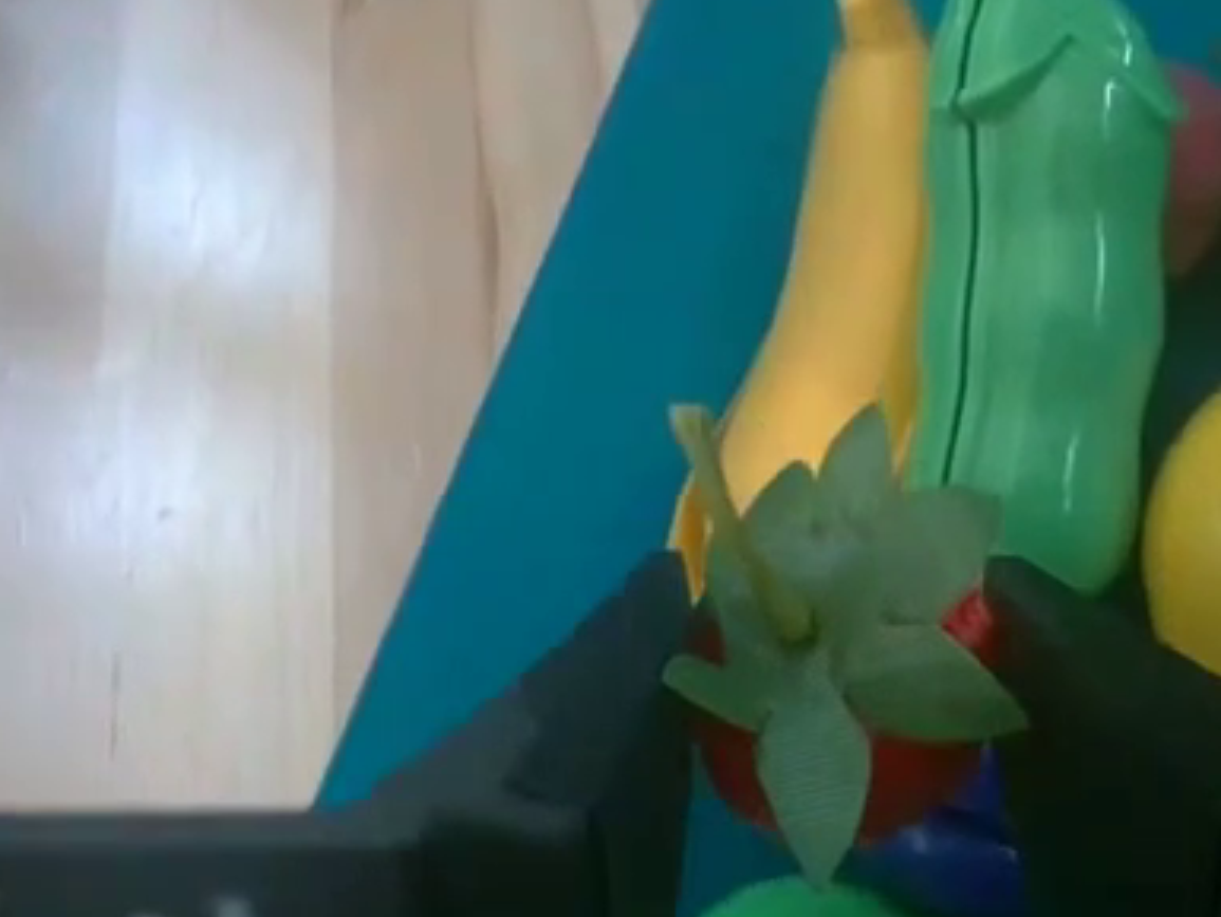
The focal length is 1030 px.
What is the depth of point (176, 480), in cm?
26.5
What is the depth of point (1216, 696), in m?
0.073
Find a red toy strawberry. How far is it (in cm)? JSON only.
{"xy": [842, 690], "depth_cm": 9.1}
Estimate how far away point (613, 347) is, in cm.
14.3
